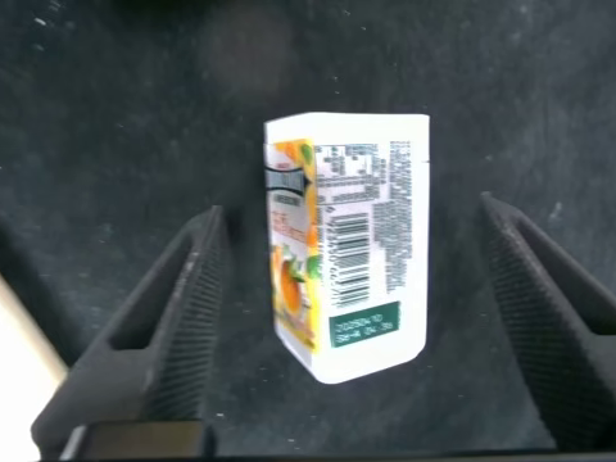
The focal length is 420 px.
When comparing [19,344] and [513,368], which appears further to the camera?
[513,368]

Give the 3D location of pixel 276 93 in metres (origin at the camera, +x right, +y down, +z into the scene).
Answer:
(-0.011, -0.048, 0.143)

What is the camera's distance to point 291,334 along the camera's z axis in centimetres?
13.4

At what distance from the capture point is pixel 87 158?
0.12m

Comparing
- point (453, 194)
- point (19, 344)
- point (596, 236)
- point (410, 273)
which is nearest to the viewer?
point (19, 344)

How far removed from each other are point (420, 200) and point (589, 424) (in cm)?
7.2

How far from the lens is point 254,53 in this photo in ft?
0.46

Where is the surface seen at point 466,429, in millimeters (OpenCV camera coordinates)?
(78, 97, 201)

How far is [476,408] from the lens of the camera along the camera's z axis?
20.3 cm

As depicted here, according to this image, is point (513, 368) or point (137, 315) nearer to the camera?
point (137, 315)

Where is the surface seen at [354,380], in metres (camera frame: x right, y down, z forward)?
(0.019, 0.061, 0.169)

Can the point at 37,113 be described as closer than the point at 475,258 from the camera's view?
Yes

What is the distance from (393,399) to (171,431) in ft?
0.46

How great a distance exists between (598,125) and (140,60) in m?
0.23

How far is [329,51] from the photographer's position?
150mm

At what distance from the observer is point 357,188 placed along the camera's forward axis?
11.6cm

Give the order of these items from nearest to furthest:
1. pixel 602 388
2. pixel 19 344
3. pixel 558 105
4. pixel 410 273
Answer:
1. pixel 602 388
2. pixel 19 344
3. pixel 410 273
4. pixel 558 105

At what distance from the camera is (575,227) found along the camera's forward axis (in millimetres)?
223

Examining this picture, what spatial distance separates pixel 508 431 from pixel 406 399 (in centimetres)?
7.7

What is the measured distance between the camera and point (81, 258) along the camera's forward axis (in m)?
0.12

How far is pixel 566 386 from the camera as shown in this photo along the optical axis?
0.07m

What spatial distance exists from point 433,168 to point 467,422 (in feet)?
0.41

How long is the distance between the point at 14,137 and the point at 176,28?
5.6 centimetres
